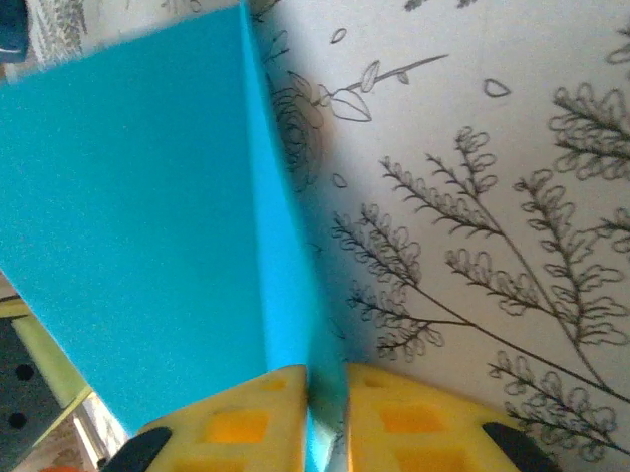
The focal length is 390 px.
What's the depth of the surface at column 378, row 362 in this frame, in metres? about 0.089 metres
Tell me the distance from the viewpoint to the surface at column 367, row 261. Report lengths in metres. about 0.086 metres
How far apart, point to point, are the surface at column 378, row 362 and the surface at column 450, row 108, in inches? about 2.2 inches
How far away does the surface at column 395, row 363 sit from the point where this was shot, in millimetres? about 86 millimetres
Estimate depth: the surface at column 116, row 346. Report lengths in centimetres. about 10.5 centimetres
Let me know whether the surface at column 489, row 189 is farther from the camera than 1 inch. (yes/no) yes
